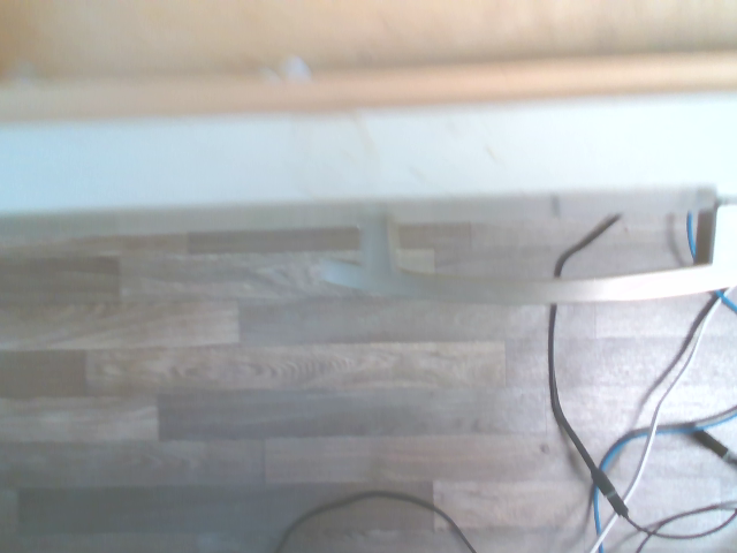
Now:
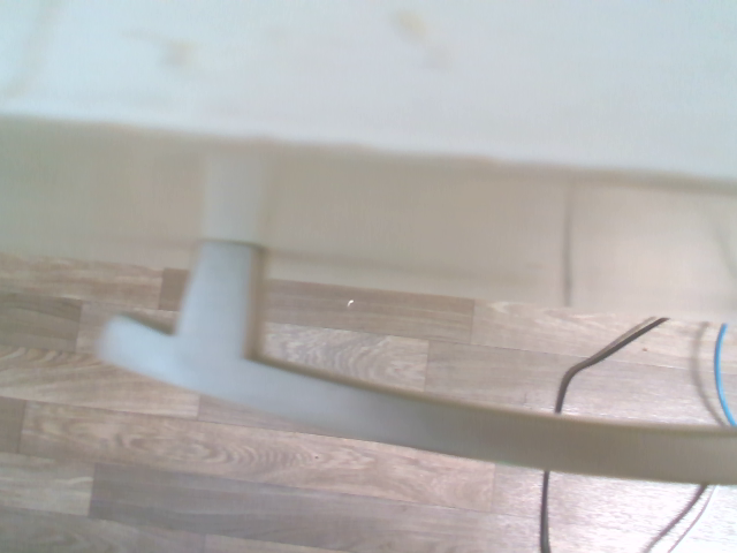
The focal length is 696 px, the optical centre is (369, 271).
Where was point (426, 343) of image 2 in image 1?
[432, 251]
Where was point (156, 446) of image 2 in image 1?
[208, 372]
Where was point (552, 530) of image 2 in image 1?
[560, 393]
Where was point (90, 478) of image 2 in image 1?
[155, 407]
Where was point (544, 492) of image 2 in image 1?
[550, 363]
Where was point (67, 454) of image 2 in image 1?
[131, 390]
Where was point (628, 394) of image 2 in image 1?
[614, 270]
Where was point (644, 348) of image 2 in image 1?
[625, 228]
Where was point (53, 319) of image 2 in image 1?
[96, 275]
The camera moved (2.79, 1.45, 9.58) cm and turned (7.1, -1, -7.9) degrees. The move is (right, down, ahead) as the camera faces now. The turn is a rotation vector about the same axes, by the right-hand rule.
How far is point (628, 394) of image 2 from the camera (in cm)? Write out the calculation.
Same point in image 1: (614, 270)
Lens distortion: small
With the camera's turn undone = (614, 270) rotated by (-7.1, 1, 7.9) degrees = (622, 392)
Parallax in x = 622 − 628 = -6 px, too small to triangulate
Estimated depth ≈ 85.5 cm
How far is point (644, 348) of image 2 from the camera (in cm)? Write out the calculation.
Same point in image 1: (625, 228)
Lens distortion: small
With the camera's turn undone = (625, 228) rotated by (-7.1, 1, 7.9) degrees = (637, 351)
Parallax in x = 637 − 644 = -7 px, too small to triangulate
Estimated depth ≈ 85.9 cm
